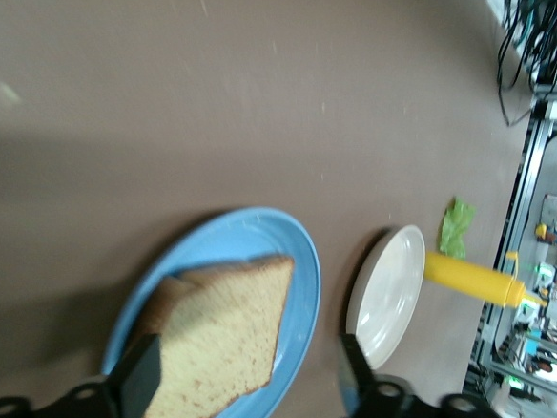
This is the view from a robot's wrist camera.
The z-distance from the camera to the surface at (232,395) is 27.8 centimeters.
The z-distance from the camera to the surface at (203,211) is 25.3 centimeters.
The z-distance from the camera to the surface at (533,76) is 113.7 centimeters.
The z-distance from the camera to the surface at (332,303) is 43.2 centimeters.
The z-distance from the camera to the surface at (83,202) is 19.1 centimeters.
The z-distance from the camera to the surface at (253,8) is 24.8 centimeters.
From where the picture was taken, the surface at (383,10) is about 37.7 centimeters away.
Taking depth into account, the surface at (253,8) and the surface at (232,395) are 27.9 centimeters apart.
